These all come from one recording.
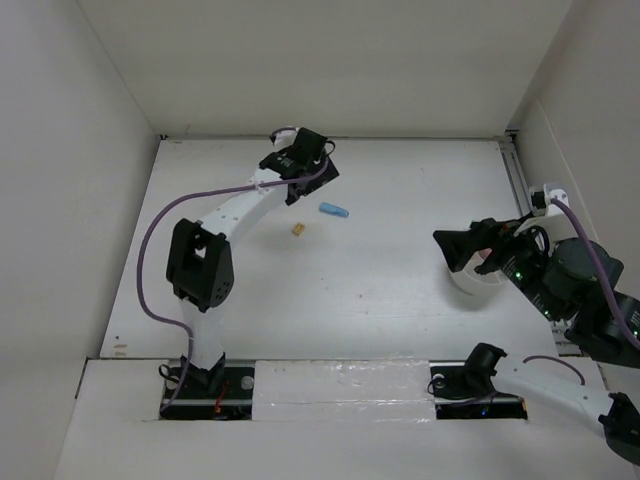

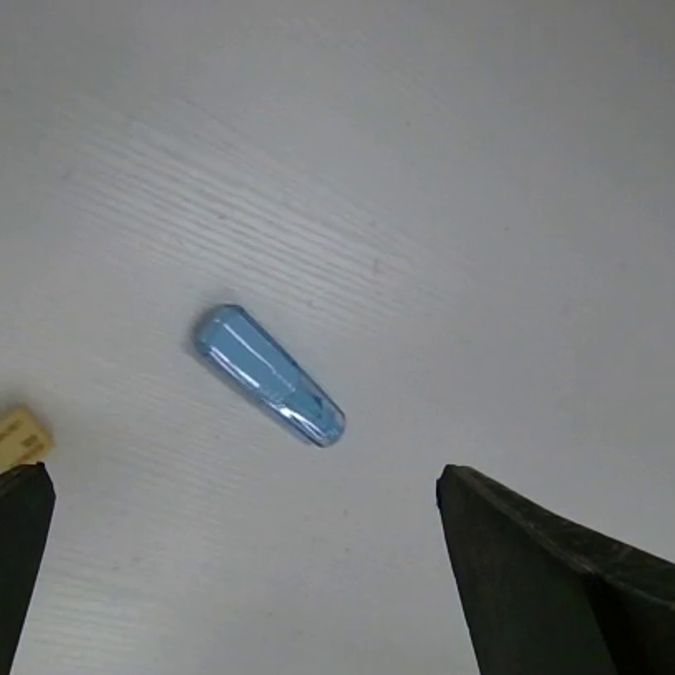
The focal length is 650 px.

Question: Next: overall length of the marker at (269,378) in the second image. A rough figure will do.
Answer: About 8 cm.

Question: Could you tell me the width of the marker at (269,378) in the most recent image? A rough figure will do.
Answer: I'd estimate 3 cm.

